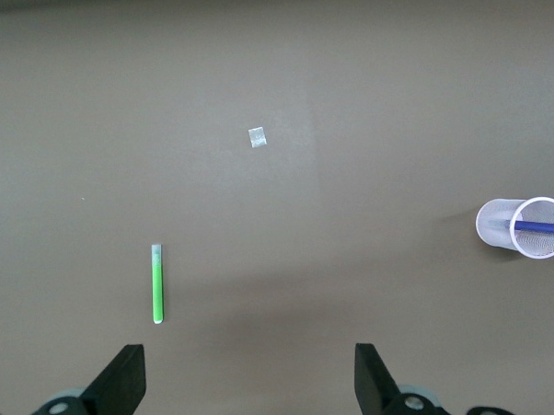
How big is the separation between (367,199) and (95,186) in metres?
0.449

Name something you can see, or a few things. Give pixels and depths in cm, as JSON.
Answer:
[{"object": "green pen", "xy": [157, 284], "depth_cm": 57.9}]

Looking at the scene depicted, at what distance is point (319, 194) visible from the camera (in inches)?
23.30

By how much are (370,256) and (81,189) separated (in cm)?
49.0

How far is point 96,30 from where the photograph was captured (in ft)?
1.867

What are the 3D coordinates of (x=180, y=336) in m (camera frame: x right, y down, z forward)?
(-0.162, 0.217, 0.592)

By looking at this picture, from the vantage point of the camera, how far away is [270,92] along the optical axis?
1.910 feet

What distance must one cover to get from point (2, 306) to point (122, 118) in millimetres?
374

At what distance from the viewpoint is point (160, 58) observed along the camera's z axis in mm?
574

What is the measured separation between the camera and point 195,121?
58.0 centimetres

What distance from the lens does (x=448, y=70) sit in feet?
1.937

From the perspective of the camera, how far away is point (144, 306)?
588 millimetres

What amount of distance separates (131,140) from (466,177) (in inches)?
21.93

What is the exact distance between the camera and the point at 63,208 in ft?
1.898

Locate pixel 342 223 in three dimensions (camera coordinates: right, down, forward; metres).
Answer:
(0.109, 0.026, 0.595)
